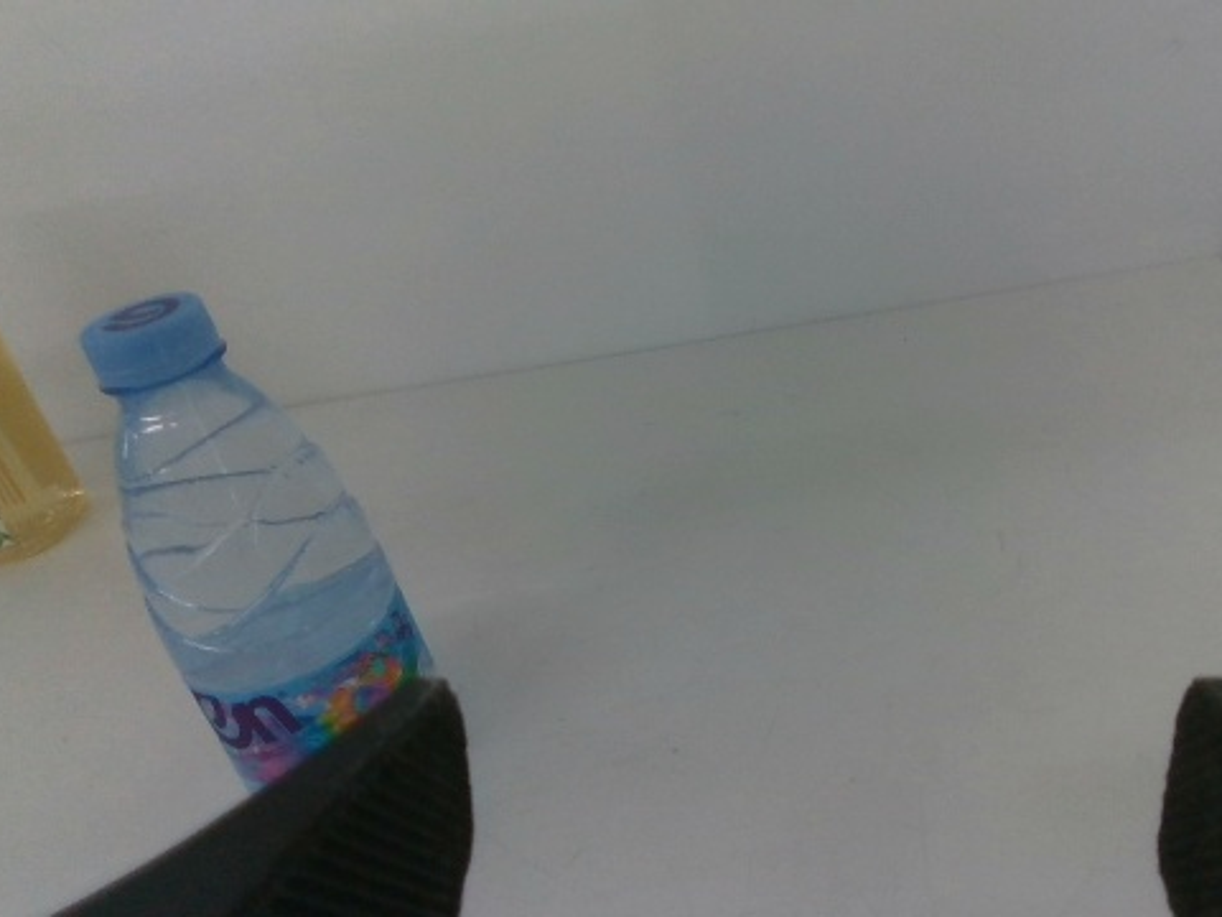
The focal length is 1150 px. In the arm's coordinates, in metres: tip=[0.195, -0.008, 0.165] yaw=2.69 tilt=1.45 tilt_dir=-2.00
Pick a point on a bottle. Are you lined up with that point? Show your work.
Bottle: pixel (283, 622)
Going straight down, the gripper lands: below the image
Offset right in the image ≈ -0.156 m
Offset up in the image ≈ 0.178 m
Image right, in the arm's axes = (cos(yaw), sin(yaw)) = (cos(2.69), sin(2.69)) = (-0.900, 0.436)
Image up, in the arm's axes = (-sin(yaw), cos(yaw)) = (-0.436, -0.900)
Move = offset right · image right + offset up · image up = -0.156 · (-0.900, 0.436) + 0.178 · (-0.436, -0.900) = (0.063, -0.228) m
New position = tip + move = (0.195, -0.008) + (0.063, -0.228) = (0.258, -0.236) m
Distance to move = √(0.063² + (-0.228)²) = 0.237 m
Lined up (within 0.02 m)? 0.237 ≥ 0.02, so no
